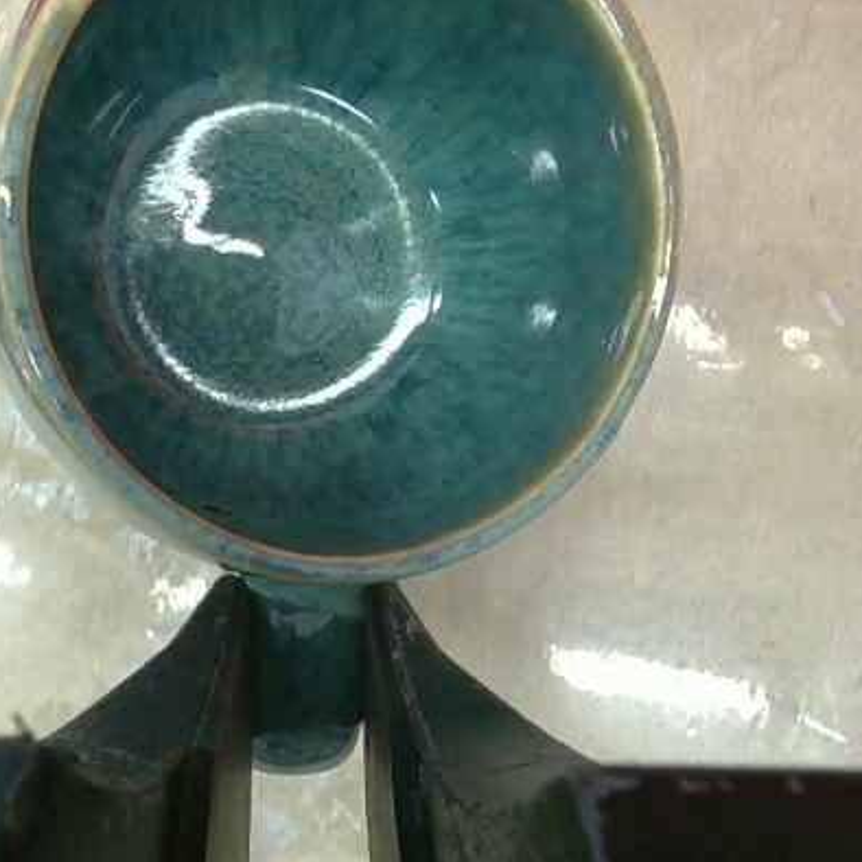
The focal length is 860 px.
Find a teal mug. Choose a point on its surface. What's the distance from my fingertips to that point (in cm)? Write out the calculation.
Where the fingertips would meet: at (311, 600), depth ≈ 14.9 cm
Teal mug: at (324, 222), depth ≈ 14.5 cm
Ahead = object depth - fingertip depth = 14.5 - 14.9 = -0.4 cm
Right of the fingertips ≈ 0.2 cm
Down from the fingertips ≈ -6.4 cm
Distance = sqrt(ahead^2 + right^2 + down^2) = sqrt((-0.4)^2 + 0.2^2 + (-6.4)^2) = 6.4 cm
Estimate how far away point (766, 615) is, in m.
0.204
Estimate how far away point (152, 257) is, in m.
0.138
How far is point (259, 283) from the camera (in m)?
0.143
